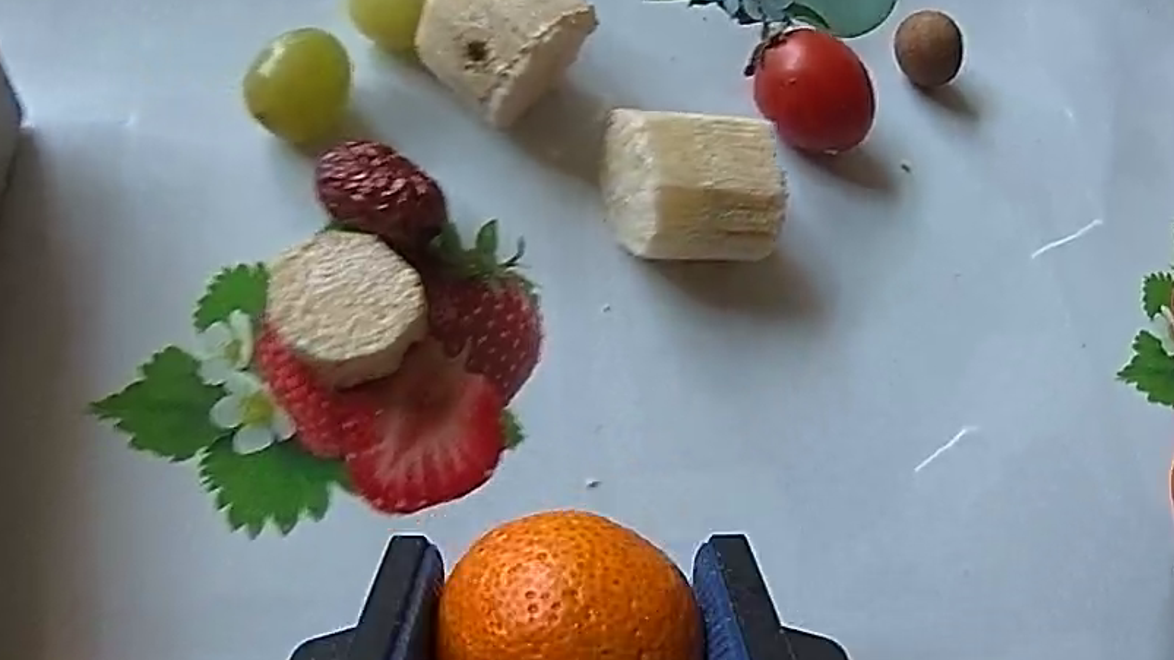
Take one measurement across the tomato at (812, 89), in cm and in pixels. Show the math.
Actual size ≈ 3.6 cm
Opposite edges: (769, 36), (859, 146)
Size in pixels = √((859 - 769)² + (146 - 36)²) = 142 px
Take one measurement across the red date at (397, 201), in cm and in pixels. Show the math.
Actual size ≈ 3.1 cm
Opposite edges: (316, 161), (447, 226)
Size in pixels = √((447 - 316)² + (226 - 161)²) = 146 px
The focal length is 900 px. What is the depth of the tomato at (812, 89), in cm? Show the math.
Distance from the camera = focal length · actual size / size in pixels = 900 · 3.6 / 142 = 22.8 cm
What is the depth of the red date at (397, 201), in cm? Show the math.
Distance from the camera = focal length · actual size / size in pixels = 900 · 3.1 / 146 = 19.1 cm
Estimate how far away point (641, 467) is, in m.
0.187
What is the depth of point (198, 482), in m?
0.167
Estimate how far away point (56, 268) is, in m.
0.176
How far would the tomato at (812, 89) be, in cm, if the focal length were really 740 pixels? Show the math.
Distance from the camera = focal length · actual size / size in pixels = 740 · 3.6 / 142 = 18.8 cm
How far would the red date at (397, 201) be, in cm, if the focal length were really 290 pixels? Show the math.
Distance from the camera = focal length · actual size / size in pixels = 290 · 3.1 / 146 = 6.2 cm
